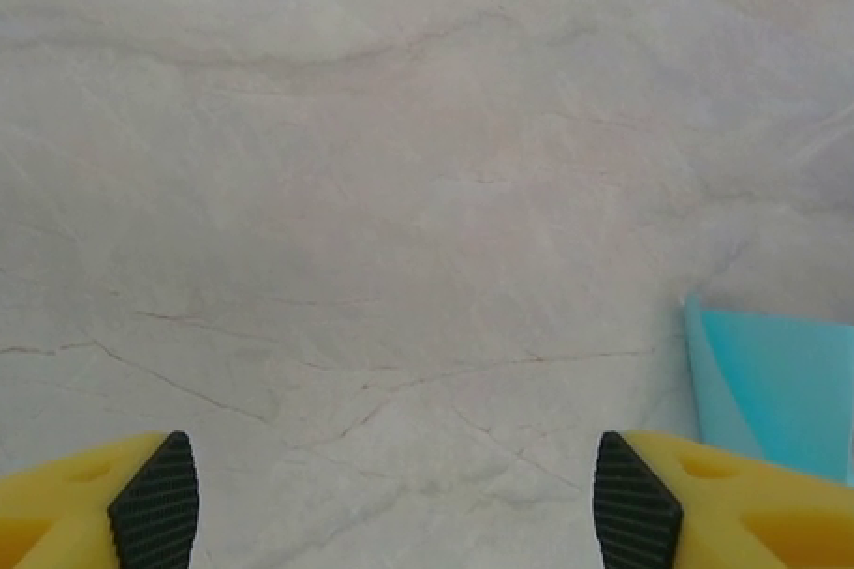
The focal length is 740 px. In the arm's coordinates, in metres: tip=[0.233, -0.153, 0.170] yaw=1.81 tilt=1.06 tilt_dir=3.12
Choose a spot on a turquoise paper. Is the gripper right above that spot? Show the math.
Turquoise paper: pixel (776, 379)
Going straight down, the gripper lands at: (172, 565)
Error right in the image ≈ 0.213 m
Error up in the image ≈ 0.066 m
Image right, in the arm's axes = (cos(yaw), sin(yaw)) = (cos(1.81), sin(1.81)) = (-0.237, 0.972)
Image up, in the arm's axes = (-sin(yaw), cos(yaw)) = (-0.972, -0.237)
Move = error right · image right + error up · image up = 0.213 · (-0.237, 0.972) + 0.066 · (-0.972, -0.237) = (-0.115, 0.191) m
Target = tip + move = (0.233, -0.153) + (-0.115, 0.191) = (0.118, 0.038) m
Length of the move = √((-0.115)² + 0.191²) = 0.223 m
Lined up (within 0.02 m)? 0.223 ≥ 0.02, so no
